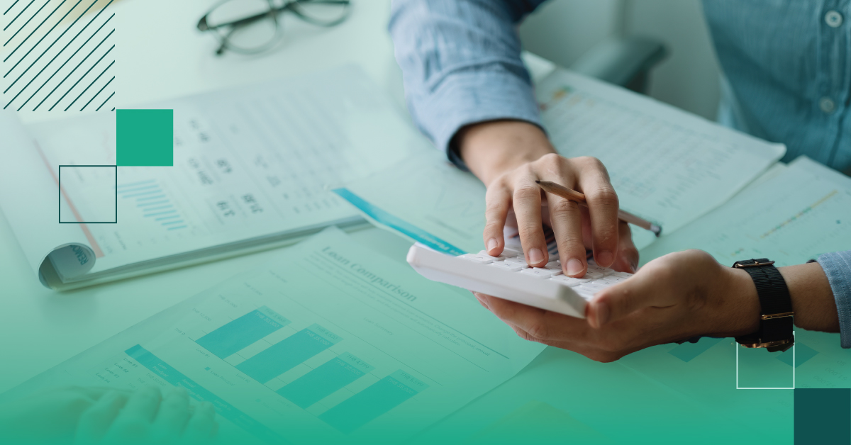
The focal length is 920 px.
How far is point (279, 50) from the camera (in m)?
0.96
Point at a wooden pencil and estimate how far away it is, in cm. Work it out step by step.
Position in the image: (583, 203)
Opposite edges: (535, 181), (661, 231)
Size in the image = √((661 - 535)² + (231 - 181)²) = 136 px
Real size ≈ 9.3 cm
Distance from the camera = focal length × real size / size in the image = 920 × 9.3 / 136 = 62.9 cm
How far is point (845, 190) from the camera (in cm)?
73.6
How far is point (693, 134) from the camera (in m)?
0.82
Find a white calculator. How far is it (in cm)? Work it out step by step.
Position in the image: (515, 278)
Opposite edges: (408, 261), (629, 276)
Size in the image = √((629 - 408)² + (276 - 261)²) = 222 px
Real size ≈ 12.3 cm
Distance from the camera = focal length × real size / size in the image = 920 × 12.3 / 222 = 51.0 cm
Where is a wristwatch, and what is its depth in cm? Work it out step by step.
Position in the image: (769, 307)
Opposite edges: (762, 258), (775, 351)
Size in the image = √((775 - 762)² + (351 - 258)²) = 94 px
Real size ≈ 6.2 cm
Distance from the camera = focal length × real size / size in the image = 920 × 6.2 / 94 = 60.7 cm
